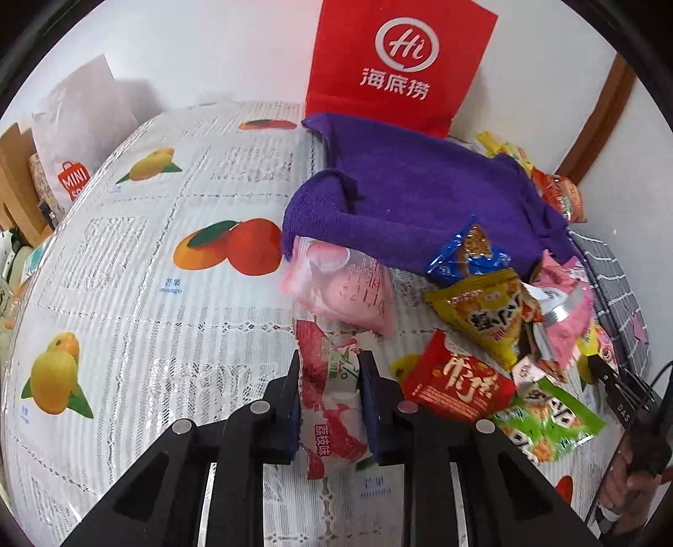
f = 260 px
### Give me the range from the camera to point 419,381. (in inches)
5.1in

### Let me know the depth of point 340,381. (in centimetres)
10.1cm

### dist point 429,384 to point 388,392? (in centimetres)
5.6cm

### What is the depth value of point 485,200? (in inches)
11.0in

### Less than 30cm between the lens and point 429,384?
Yes

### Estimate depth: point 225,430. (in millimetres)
63mm

